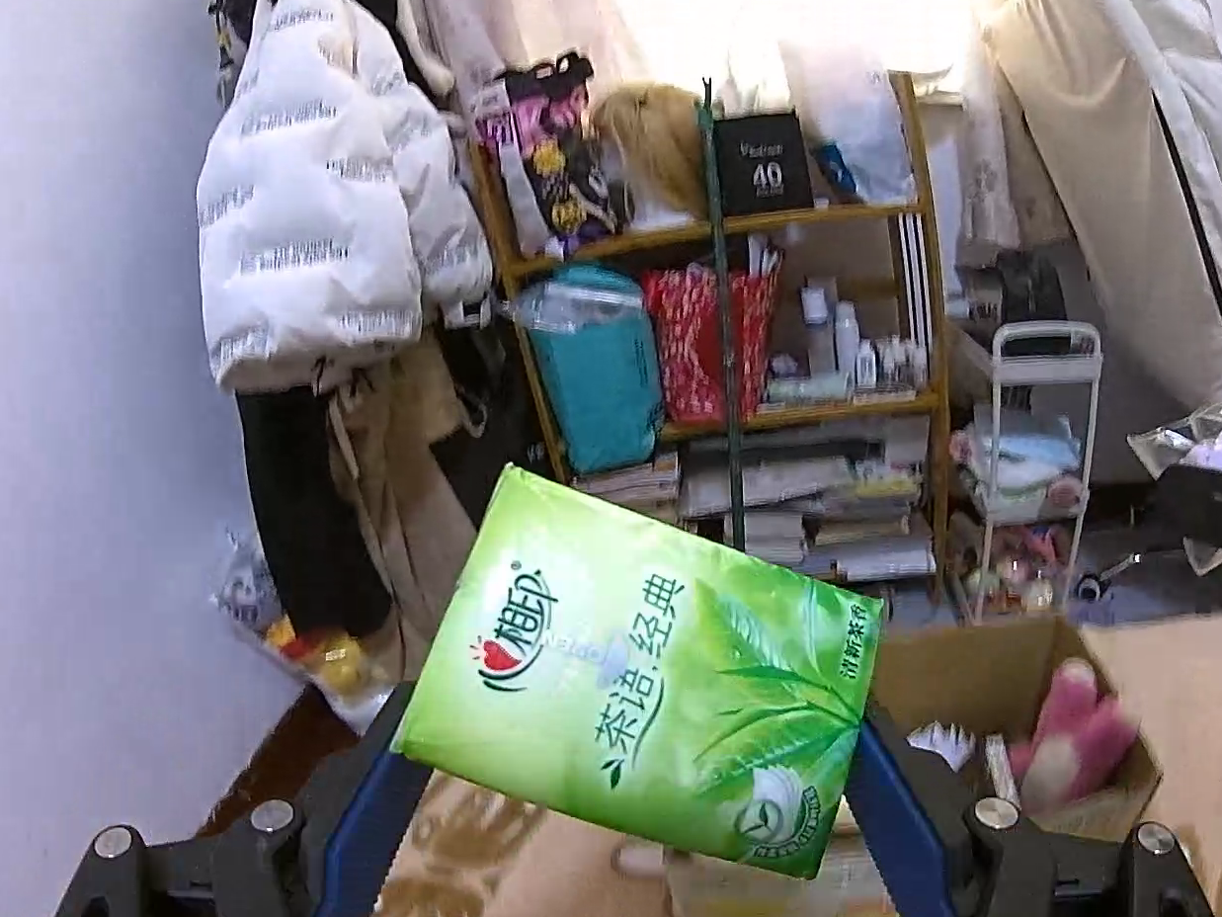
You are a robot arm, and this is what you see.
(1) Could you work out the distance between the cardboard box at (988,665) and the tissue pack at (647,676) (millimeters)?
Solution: around 329 millimeters
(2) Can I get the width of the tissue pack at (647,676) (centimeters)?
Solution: around 4.9 centimeters
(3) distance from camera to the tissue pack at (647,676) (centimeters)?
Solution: around 9.3 centimeters
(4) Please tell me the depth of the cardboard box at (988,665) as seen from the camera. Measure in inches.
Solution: around 13.0 inches
